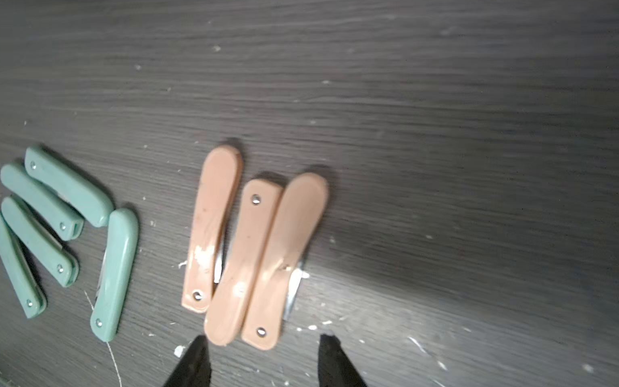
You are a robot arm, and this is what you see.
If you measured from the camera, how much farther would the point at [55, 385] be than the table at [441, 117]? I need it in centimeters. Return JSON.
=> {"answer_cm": 9.1}
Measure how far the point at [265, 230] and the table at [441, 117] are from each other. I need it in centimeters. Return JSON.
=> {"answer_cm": 9.8}
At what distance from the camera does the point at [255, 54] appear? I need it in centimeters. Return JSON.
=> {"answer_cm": 14.7}
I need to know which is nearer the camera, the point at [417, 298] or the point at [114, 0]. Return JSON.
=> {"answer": "point at [417, 298]"}
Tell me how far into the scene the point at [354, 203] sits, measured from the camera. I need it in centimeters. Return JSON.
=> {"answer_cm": 14.2}
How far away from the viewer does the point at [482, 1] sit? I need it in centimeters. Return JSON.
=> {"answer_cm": 12.3}
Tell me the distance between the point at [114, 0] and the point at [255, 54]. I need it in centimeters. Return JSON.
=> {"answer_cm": 11.6}
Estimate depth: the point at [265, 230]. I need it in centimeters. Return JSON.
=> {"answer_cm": 14.7}
